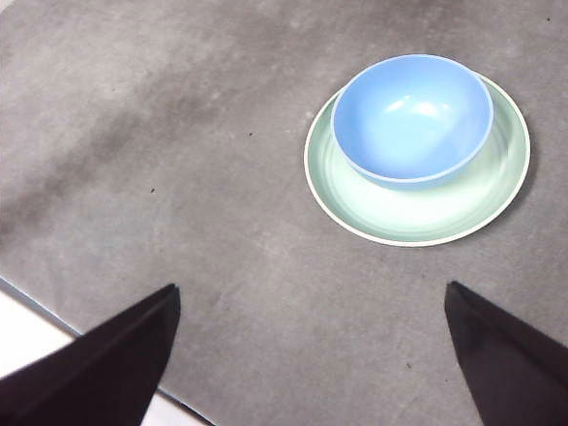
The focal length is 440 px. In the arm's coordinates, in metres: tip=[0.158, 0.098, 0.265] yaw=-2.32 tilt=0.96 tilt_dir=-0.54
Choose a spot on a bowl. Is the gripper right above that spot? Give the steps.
Bowl: pixel (414, 120)
Spot straight below the gripper: (401, 404)
Gap right in the image: about 0.040 m
Gap up in the image: about 0.256 m
Image right, in the arm's axes = (cos(yaw), sin(yaw)) = (cos(-2.32), sin(-2.32)) = (-0.681, -0.732)
Image up, in the arm's axes = (-sin(yaw), cos(yaw)) = (0.732, -0.681)
Move = gap right * image right + gap up * image up = 0.040 * (-0.681, -0.732) + 0.256 * (0.732, -0.681) = (0.160, -0.204) m
Goal = tip + move = (0.158, 0.098) + (0.160, -0.204) = (0.318, -0.106) m
Distance to move = sqrt(0.160^2 + (-0.204)^2) = 0.259 m
Lined up (within 0.02 m)? 0.259 >= 0.02, so no
